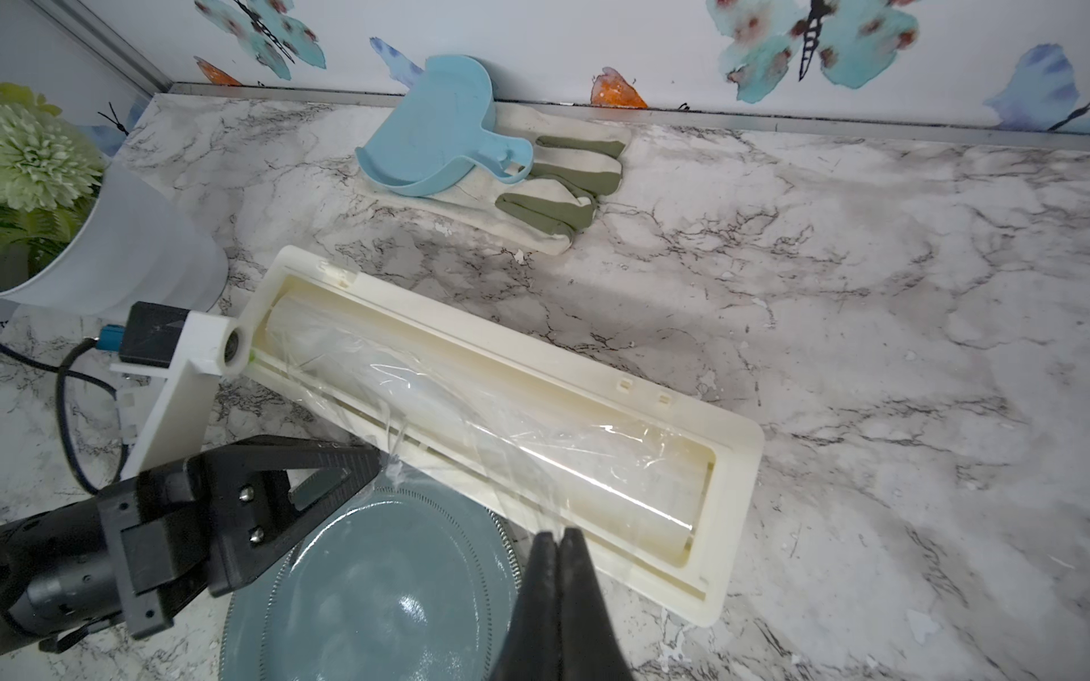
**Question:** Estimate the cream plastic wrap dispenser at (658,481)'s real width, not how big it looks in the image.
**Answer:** roughly 0.089 metres

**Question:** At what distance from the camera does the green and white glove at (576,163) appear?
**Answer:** roughly 0.339 metres

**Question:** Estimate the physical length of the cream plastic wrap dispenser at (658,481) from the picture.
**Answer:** roughly 0.311 metres

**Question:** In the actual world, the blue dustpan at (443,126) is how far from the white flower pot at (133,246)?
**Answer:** roughly 0.273 metres

